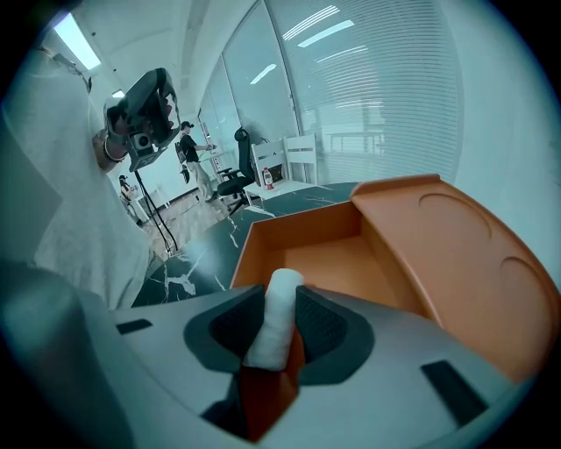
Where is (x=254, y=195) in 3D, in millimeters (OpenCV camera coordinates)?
(-411, -400, 2017)

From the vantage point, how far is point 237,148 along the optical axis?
199.5 cm

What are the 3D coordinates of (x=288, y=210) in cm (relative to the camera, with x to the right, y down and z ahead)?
(1.6, -2.4, 27.2)

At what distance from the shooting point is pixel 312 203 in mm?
272

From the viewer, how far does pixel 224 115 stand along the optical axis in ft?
5.70

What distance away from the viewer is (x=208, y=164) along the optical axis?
3126 mm

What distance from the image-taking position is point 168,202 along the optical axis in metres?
3.20

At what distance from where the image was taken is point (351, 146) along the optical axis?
2.435 feet

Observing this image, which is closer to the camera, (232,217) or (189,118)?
(232,217)

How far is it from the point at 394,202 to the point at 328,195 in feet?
0.64

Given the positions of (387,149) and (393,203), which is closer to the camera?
(393,203)

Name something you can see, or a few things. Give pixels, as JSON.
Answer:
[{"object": "roll", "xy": [273, 316]}]

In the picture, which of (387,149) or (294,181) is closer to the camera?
(387,149)

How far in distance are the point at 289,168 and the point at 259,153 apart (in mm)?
348

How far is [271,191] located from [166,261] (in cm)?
99.5

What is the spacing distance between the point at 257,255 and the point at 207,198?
9.811 ft

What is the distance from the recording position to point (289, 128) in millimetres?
1020

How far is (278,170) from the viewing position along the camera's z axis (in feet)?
4.26
